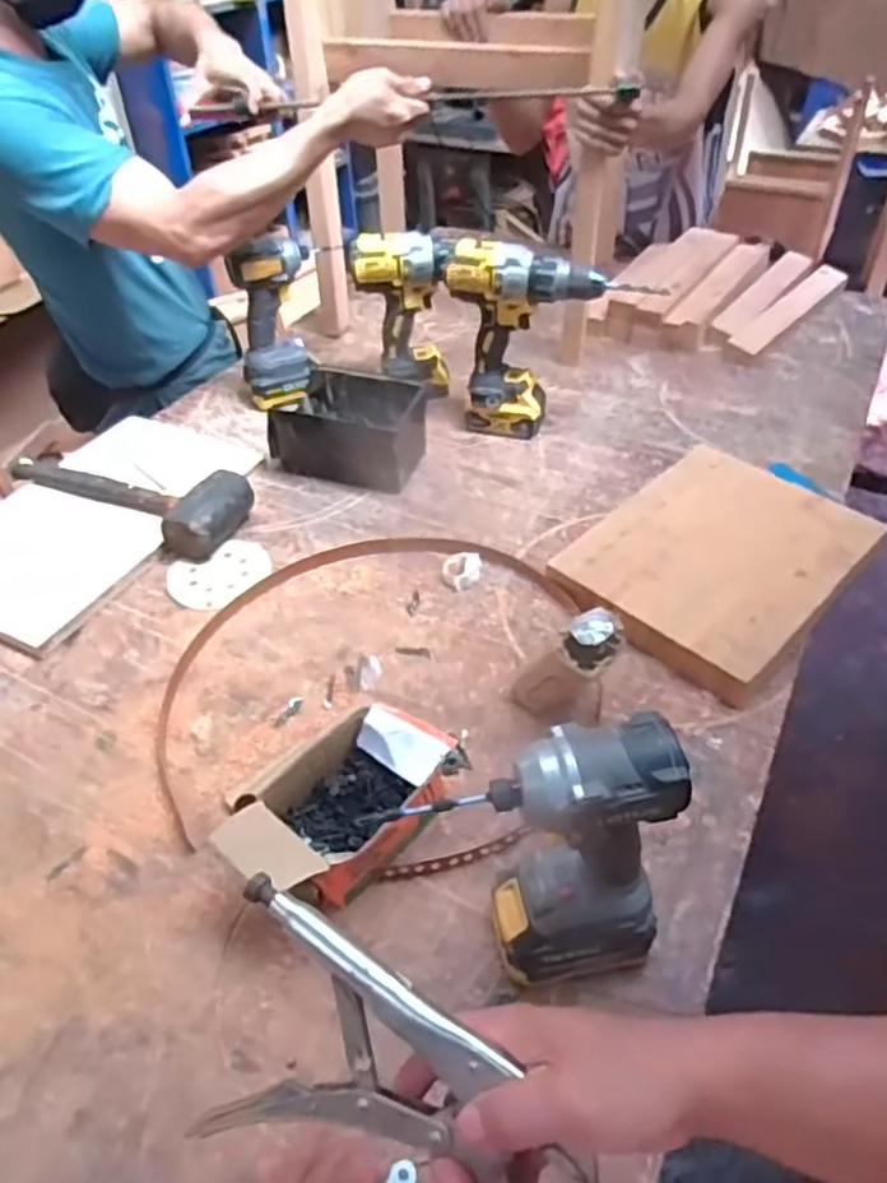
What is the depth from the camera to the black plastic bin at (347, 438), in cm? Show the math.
Opposite edges: (268, 413), (426, 446)
Physical span across the view ≈ 22.7 cm
Apparent span = √((426 - 268)² + (446 - 413)²) = 161 px
Focal length ≈ 790 px
Depth = focal length × physical span / apparent span = 790 × 22.7 / 161 = 111.4 cm
